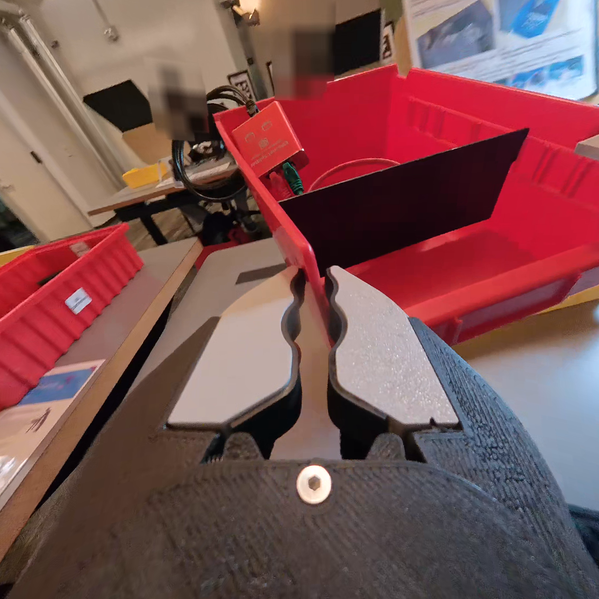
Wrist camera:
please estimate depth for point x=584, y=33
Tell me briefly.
Looks like 423 millimeters.
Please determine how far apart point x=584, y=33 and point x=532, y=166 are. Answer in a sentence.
My estimate is 502 millimeters.
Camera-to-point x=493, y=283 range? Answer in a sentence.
It's roughly 142 millimeters from the lens.
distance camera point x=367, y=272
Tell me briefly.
234 millimeters or so.
